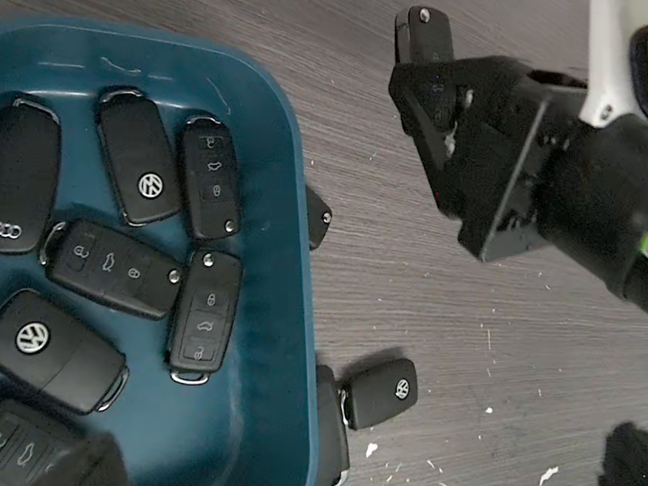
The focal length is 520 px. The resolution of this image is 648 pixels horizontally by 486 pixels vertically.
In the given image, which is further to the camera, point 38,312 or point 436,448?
point 436,448

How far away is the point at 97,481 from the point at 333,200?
0.969 feet

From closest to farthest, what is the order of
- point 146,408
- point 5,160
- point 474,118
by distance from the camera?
point 474,118 → point 5,160 → point 146,408

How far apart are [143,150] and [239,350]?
12.4 cm

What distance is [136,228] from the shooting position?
0.294m

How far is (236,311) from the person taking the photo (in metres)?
0.314

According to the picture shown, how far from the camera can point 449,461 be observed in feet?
1.456

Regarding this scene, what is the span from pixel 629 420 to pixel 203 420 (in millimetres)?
554

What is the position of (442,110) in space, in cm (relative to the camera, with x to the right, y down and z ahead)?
(5.2, -5.4, 21.4)

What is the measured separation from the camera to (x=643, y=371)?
26.25 inches

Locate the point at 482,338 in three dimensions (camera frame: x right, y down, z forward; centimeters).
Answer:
(14.7, 7.9, 47.7)

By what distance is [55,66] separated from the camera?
0.252 metres

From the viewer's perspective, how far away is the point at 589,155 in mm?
167

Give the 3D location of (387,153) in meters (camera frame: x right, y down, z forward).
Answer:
(0.054, -0.071, 0.418)

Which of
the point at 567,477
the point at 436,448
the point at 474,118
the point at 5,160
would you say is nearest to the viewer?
the point at 474,118

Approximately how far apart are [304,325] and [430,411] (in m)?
0.194

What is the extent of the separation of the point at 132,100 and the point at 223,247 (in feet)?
0.311

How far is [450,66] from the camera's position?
20.3 centimetres

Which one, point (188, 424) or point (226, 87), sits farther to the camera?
point (188, 424)

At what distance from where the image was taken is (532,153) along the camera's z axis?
0.552 ft

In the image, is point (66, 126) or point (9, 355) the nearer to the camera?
point (9, 355)

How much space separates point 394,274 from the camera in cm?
41.6

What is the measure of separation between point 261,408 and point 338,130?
19.0cm
